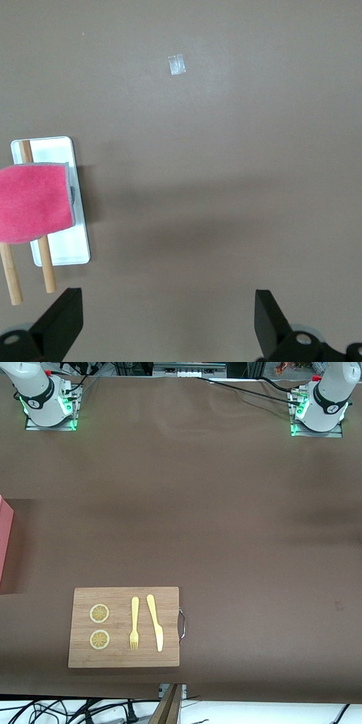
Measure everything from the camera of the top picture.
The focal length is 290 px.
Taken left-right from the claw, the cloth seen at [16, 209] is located eight inches to the left.
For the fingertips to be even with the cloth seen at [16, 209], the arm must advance eight inches.
